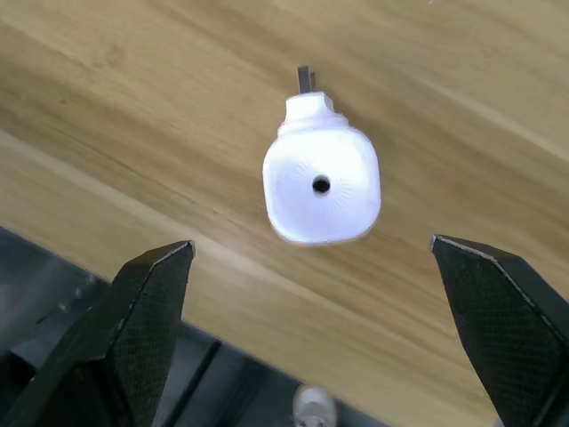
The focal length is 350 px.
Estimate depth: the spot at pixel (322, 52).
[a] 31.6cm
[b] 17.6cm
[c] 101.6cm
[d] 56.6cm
[b] 17.6cm
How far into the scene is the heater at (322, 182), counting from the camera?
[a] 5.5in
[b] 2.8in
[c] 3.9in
[a] 5.5in
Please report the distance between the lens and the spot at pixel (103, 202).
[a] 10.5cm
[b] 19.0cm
[b] 19.0cm
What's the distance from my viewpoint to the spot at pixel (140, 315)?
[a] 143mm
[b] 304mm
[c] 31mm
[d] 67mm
[d] 67mm
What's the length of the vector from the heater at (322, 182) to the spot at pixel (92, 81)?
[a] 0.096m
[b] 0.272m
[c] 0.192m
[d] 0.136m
[d] 0.136m
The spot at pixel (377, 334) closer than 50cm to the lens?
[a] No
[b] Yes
[b] Yes
